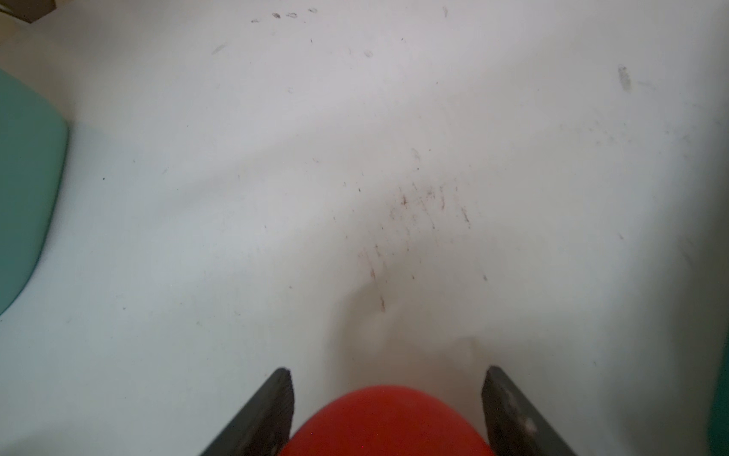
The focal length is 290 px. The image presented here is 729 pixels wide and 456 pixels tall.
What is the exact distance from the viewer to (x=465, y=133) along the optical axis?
0.14 m

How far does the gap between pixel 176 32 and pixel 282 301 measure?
0.853ft

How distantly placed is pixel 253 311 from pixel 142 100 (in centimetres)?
20.0

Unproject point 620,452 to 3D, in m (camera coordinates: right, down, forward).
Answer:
(0.079, 0.065, 0.085)

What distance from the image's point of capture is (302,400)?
0.405 feet

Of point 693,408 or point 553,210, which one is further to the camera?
point 553,210

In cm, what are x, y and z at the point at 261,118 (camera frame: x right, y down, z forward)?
(-6.5, -6.5, 18.8)

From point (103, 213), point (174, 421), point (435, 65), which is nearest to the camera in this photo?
point (174, 421)

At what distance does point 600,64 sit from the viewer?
0.425ft

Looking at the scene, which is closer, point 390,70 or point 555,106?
point 555,106

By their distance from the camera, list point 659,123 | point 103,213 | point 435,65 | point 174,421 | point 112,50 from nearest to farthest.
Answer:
point 659,123 → point 174,421 → point 435,65 → point 103,213 → point 112,50

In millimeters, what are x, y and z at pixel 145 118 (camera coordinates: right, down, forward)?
(-163, -77, 226)

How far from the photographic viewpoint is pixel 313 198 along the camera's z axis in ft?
0.51

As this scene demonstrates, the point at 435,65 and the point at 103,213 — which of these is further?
the point at 103,213

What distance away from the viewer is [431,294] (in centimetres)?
12.0

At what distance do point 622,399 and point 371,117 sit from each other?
15.4 centimetres

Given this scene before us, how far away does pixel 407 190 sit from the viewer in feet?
0.46

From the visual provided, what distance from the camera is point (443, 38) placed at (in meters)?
0.17

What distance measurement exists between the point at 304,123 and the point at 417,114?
68mm

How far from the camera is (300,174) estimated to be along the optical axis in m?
0.16

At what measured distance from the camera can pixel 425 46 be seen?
16.7 centimetres

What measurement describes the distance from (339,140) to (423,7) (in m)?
0.10
